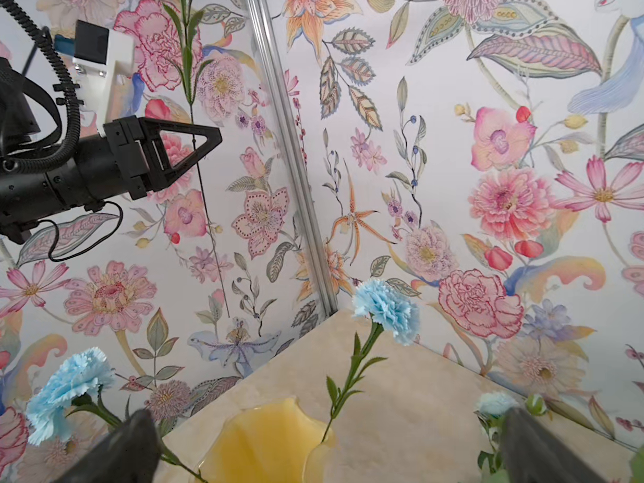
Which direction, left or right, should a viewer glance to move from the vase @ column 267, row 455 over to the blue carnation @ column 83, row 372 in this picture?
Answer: Left
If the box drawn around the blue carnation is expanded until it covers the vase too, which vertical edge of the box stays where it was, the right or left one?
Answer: Left
